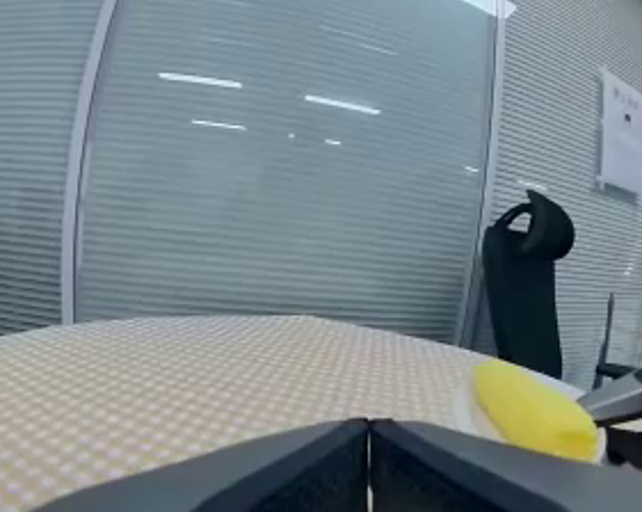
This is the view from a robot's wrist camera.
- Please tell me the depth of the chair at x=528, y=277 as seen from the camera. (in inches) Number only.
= 29.9
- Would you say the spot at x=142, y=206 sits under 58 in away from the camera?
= Yes.
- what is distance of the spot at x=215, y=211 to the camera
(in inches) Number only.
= 31.4
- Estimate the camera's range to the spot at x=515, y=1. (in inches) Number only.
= 34.5
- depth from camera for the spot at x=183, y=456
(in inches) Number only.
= 10.9
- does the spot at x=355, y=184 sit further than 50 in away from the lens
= No.
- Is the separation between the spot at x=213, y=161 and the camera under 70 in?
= Yes.
